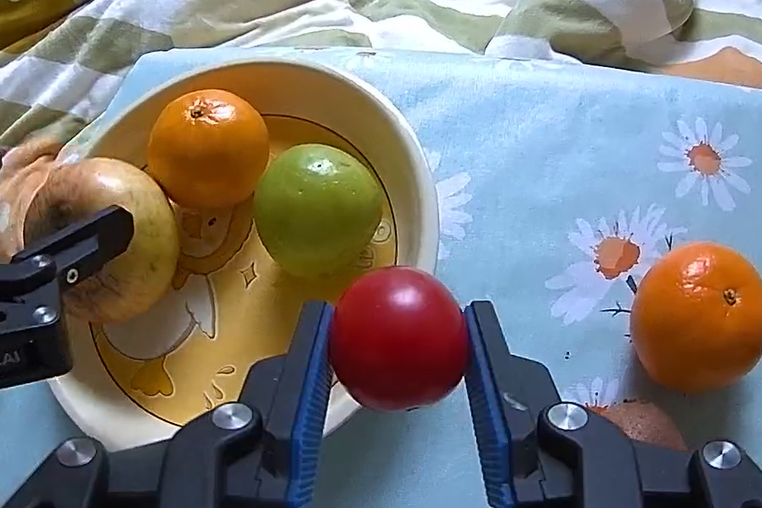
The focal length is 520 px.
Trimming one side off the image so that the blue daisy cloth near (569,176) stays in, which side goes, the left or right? left
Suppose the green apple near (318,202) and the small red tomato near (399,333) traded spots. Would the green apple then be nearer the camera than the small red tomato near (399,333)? yes
